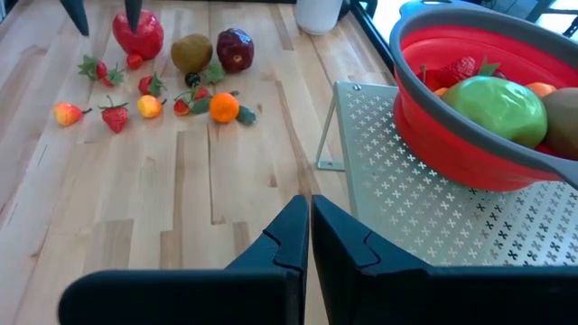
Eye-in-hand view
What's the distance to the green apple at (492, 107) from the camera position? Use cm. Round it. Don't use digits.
twenty-one centimetres
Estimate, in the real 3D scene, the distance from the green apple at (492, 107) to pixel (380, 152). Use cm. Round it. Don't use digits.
nine centimetres
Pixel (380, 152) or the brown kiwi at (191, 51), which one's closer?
pixel (380, 152)
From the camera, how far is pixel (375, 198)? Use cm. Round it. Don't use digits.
twenty-three centimetres
